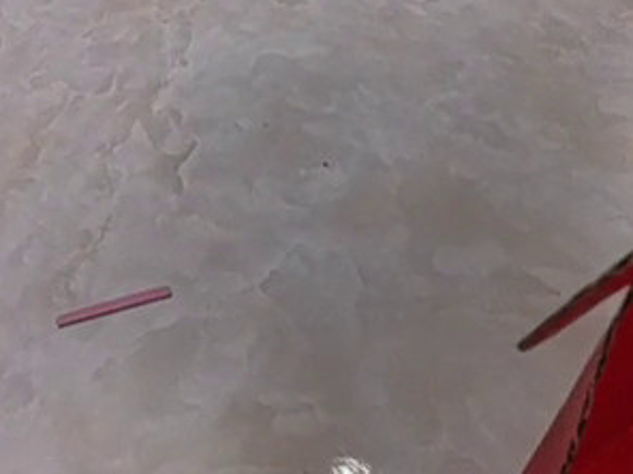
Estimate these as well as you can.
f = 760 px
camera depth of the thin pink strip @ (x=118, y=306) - 218 millimeters
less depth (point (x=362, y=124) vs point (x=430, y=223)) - Point (x=430, y=223)
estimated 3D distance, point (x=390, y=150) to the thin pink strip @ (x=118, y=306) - 116 millimeters
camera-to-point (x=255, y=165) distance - 267 millimeters
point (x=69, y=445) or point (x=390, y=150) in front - Point (x=69, y=445)
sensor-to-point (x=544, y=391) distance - 201 millimeters
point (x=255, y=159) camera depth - 270 millimeters
